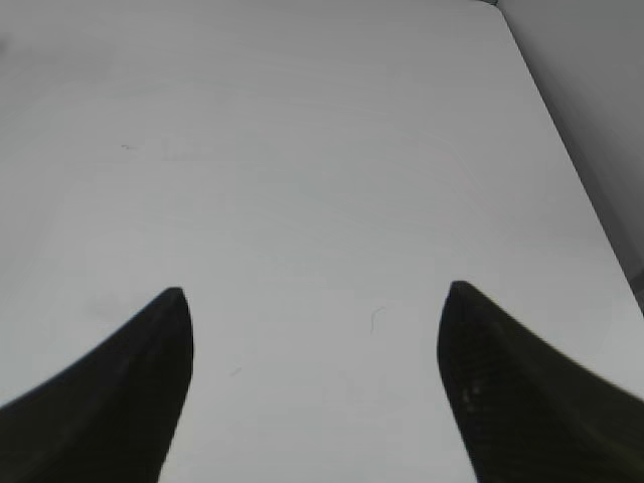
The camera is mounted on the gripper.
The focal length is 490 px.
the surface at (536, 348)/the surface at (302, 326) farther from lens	The surface at (302, 326)
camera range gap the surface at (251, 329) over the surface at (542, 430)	264 millimetres
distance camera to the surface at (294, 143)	455 millimetres
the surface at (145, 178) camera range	419 millimetres
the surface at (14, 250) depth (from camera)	368 millimetres
